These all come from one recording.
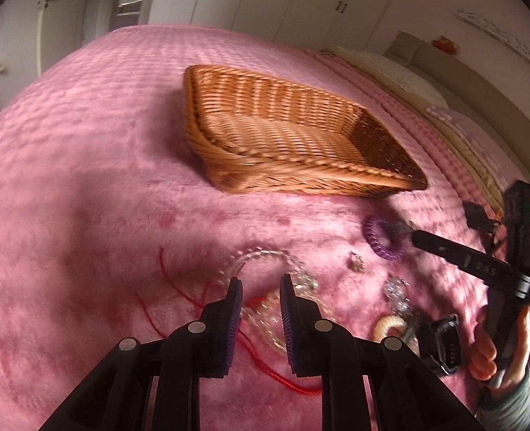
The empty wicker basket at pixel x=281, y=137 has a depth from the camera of 26.2cm.
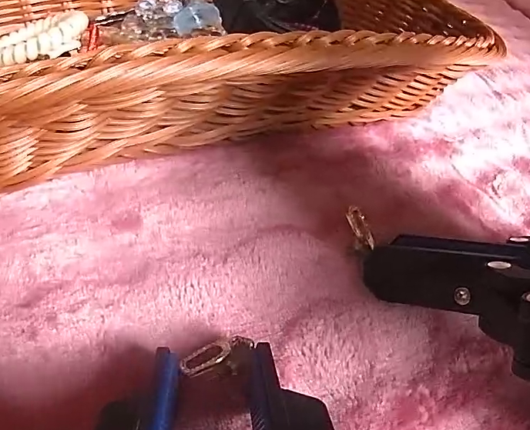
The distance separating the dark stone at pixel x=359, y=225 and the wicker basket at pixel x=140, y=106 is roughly 9.1cm.
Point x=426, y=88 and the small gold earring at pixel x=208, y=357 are 17.1cm apart.
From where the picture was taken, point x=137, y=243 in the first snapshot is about 13.6cm away.
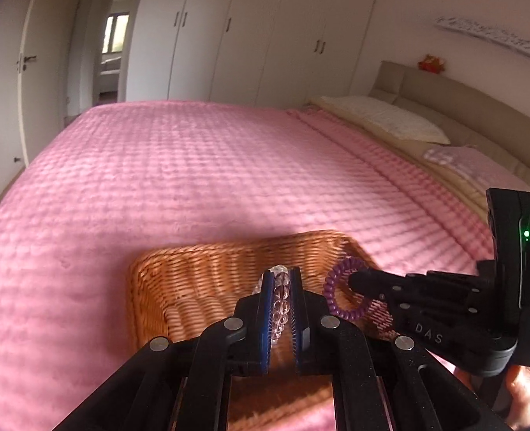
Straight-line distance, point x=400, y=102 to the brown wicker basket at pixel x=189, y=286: 182.3cm.
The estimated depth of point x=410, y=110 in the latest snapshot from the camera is 133.4cm.
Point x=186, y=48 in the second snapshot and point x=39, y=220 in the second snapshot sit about 7.8cm from each other.
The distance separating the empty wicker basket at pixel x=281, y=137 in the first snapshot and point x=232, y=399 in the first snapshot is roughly 25.9cm.
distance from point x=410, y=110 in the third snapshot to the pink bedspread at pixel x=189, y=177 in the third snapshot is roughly 158.6cm
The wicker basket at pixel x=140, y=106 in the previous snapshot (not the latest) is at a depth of 15.0cm.
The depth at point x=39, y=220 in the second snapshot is 15.2cm.
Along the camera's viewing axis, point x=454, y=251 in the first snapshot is 16.2cm out.
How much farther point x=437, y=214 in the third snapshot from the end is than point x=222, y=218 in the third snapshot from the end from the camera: 16.7cm.
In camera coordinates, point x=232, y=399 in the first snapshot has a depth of 9.5cm.
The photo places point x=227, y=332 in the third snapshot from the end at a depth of 7.0cm.
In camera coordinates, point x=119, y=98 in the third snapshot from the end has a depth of 23.7cm.
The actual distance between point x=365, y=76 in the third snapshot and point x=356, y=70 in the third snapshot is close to 15.8cm.
